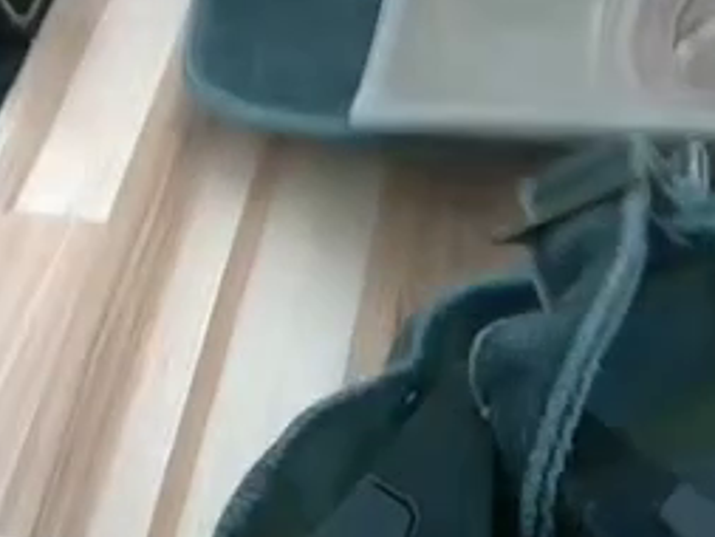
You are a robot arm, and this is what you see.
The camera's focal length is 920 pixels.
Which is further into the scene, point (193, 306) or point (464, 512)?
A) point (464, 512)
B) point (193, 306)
B)
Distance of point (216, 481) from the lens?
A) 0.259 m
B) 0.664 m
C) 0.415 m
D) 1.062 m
A)
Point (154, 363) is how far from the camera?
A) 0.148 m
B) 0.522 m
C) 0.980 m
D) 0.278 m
D)
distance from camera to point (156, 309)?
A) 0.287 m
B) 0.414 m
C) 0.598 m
A)
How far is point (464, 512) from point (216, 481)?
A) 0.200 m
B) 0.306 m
A)
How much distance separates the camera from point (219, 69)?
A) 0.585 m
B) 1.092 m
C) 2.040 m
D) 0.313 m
D)
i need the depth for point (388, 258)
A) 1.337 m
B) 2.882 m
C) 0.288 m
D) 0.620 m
C)
